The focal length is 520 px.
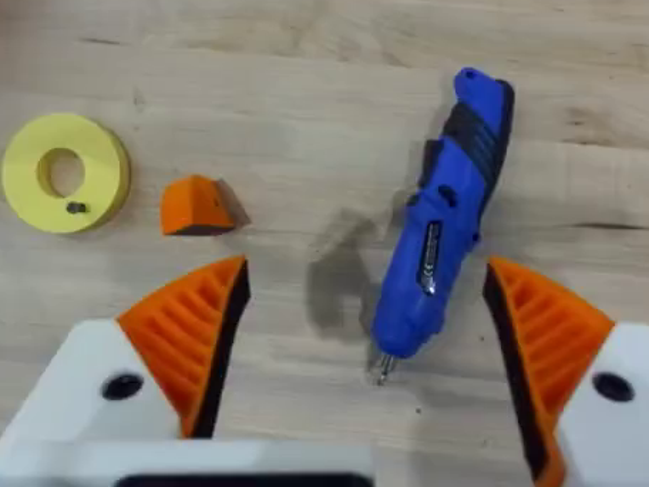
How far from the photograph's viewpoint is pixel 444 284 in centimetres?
34.6

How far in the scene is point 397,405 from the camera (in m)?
0.390

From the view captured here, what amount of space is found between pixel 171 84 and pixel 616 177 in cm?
34.1

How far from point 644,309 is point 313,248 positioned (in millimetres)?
249

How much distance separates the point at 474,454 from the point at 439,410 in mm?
42

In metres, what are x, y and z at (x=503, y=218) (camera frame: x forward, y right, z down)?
(0.381, 0.133, -0.019)

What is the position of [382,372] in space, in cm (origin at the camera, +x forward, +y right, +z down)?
(38.9, 4.3, 9.7)

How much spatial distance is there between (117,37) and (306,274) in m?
0.231

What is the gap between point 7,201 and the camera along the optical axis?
41.4 cm

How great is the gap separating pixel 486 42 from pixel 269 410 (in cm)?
32.1

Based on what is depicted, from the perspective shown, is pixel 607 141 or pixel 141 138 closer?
pixel 607 141

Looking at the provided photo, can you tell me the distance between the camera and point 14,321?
16.34 inches

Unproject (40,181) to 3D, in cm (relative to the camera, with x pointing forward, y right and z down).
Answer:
(39.7, -21.0, -4.6)

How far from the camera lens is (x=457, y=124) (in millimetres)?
350

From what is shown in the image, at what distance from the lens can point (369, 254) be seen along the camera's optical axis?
390 millimetres

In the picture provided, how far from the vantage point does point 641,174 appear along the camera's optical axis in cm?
37.2

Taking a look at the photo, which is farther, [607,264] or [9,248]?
[9,248]

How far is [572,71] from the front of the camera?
37.5cm

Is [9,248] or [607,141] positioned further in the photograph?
[9,248]

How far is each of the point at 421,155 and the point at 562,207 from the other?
0.365 feet

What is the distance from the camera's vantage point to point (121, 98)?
0.405 m
